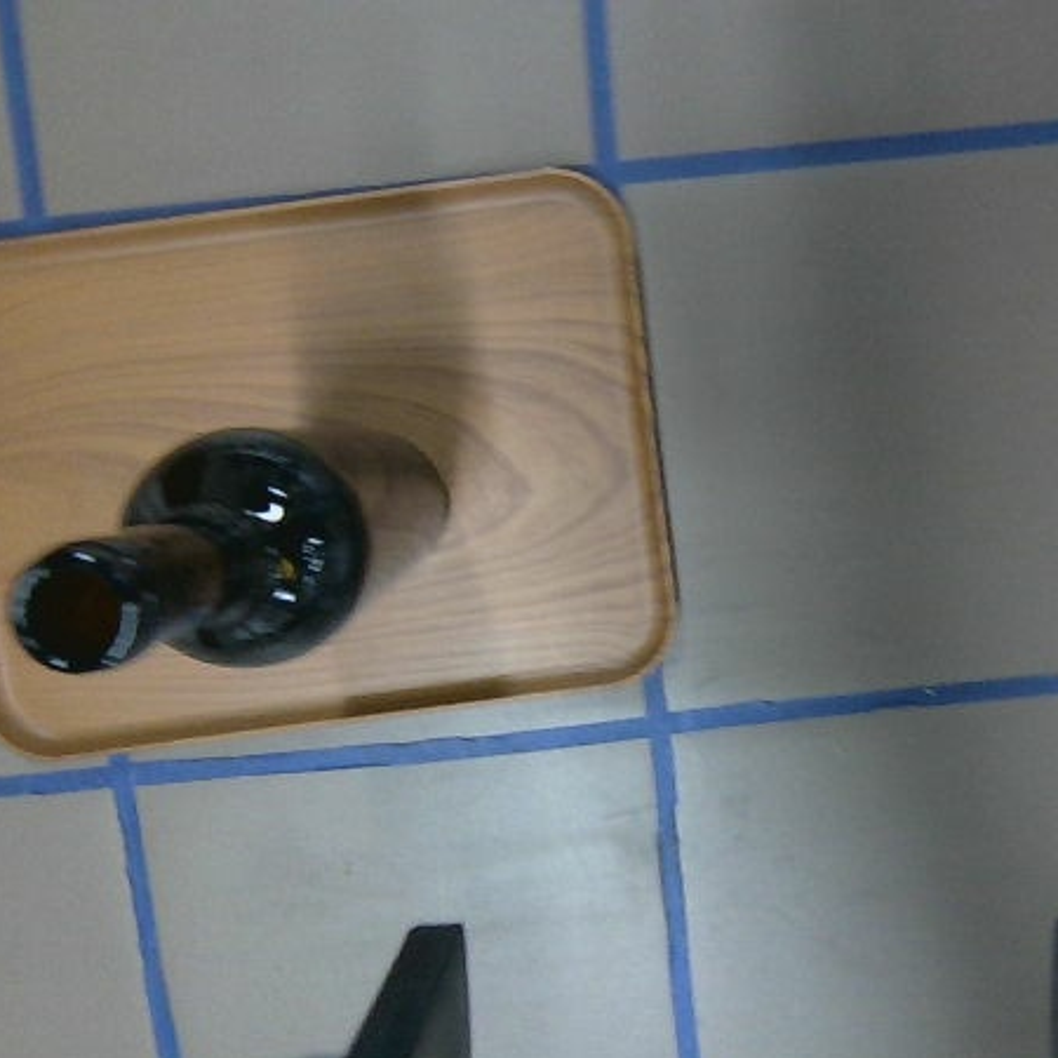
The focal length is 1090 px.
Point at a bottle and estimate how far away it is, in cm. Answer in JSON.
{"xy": [236, 563], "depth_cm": 28.3}
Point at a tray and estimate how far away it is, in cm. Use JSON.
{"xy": [461, 316], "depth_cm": 46.3}
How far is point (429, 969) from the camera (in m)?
0.135
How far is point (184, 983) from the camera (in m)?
0.506
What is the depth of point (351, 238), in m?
0.458
